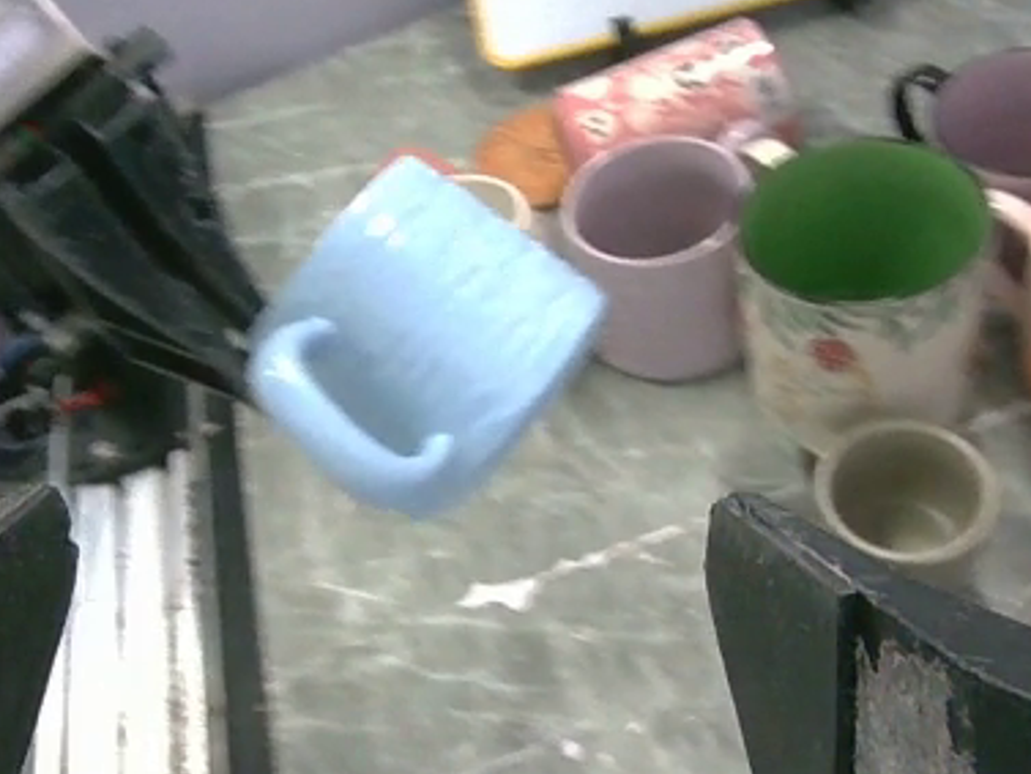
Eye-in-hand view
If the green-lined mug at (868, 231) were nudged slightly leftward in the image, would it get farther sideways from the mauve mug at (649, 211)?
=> No.
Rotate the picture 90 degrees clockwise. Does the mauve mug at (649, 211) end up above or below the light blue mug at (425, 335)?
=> Below.
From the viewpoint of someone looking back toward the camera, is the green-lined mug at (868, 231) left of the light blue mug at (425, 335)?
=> Yes.
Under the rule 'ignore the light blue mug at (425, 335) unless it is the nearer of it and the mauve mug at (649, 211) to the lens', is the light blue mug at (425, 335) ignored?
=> No.
